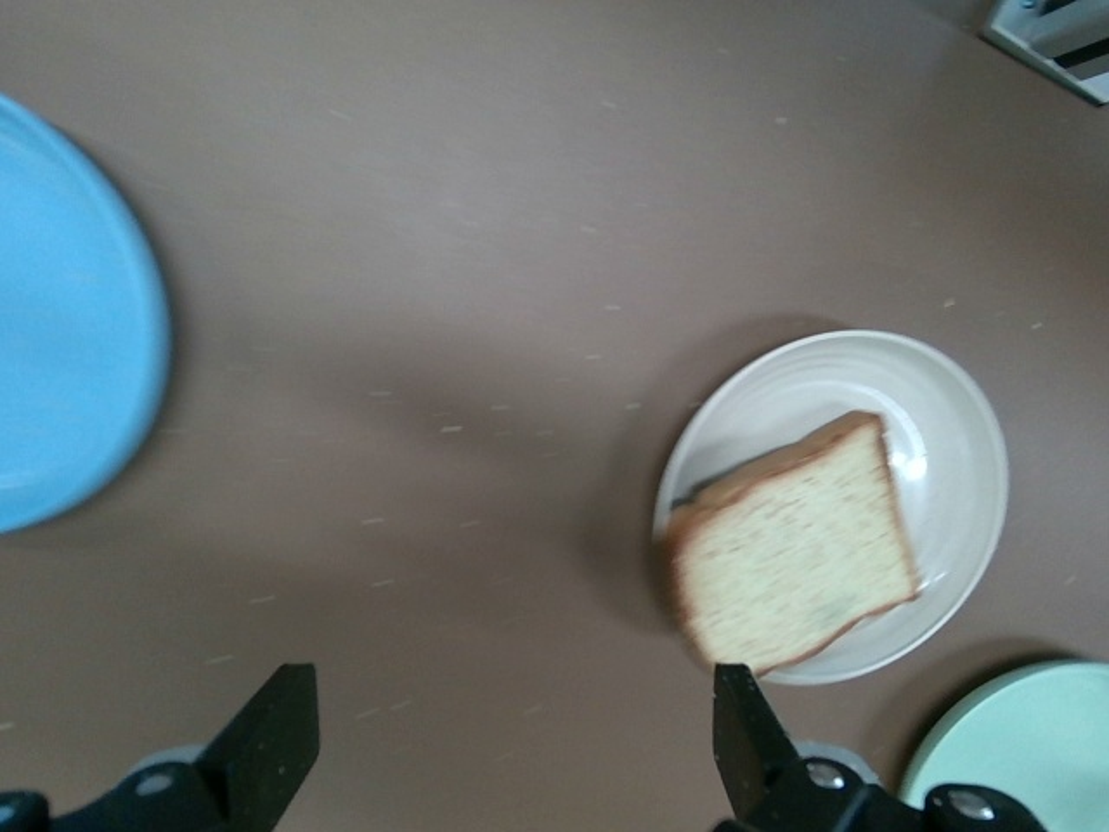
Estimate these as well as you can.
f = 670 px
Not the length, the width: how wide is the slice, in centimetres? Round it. 13 cm
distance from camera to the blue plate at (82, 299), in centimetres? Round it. 30 cm
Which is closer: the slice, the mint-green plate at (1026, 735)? the slice
